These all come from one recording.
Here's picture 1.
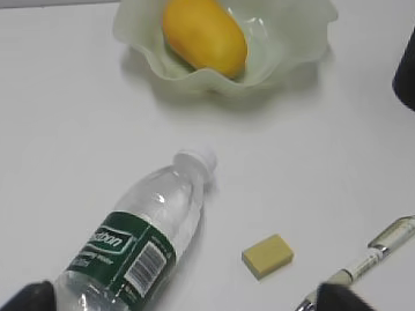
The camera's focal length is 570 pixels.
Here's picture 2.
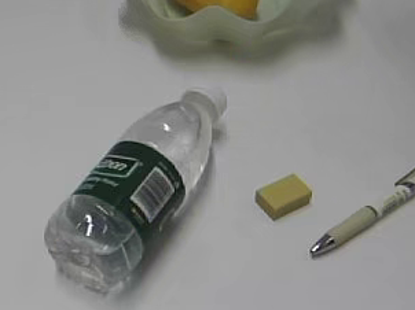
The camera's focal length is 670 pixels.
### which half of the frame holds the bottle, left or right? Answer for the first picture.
Left.

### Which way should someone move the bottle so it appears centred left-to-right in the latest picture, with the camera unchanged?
Right.

